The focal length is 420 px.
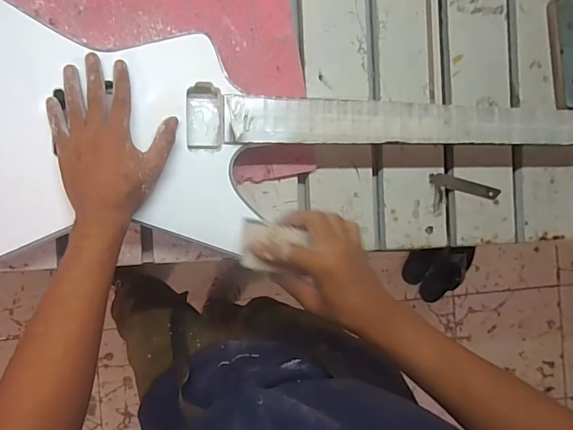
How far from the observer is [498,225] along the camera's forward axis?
0.63 meters

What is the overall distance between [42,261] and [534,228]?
0.67 metres

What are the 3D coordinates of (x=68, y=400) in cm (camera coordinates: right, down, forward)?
(-18.3, 15.5, 32.2)

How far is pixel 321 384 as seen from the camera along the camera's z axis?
0.42m

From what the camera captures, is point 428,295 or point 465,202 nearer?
point 465,202

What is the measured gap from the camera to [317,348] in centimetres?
50.0

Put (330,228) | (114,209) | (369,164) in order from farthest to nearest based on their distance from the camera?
(369,164) > (330,228) > (114,209)

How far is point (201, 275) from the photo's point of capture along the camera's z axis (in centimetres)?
159.8

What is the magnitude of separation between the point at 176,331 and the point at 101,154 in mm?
308

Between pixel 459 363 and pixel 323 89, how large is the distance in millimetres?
362

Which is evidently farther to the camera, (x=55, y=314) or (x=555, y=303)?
(x=555, y=303)

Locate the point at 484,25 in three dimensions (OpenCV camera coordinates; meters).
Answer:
(0.267, -0.264, 0.636)

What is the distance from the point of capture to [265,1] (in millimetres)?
539

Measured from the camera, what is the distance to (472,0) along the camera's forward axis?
62.7cm

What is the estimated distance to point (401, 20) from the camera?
60.1 centimetres

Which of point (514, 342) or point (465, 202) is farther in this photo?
point (514, 342)

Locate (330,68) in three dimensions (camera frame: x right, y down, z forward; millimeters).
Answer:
(53, -194, 574)

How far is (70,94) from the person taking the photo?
1.389 ft

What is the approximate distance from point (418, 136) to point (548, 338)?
4.500 feet

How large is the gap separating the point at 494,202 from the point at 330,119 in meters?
0.28

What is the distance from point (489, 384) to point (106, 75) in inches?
19.12

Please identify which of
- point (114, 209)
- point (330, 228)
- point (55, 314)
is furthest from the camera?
point (330, 228)

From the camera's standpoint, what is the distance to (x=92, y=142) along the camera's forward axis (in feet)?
1.37
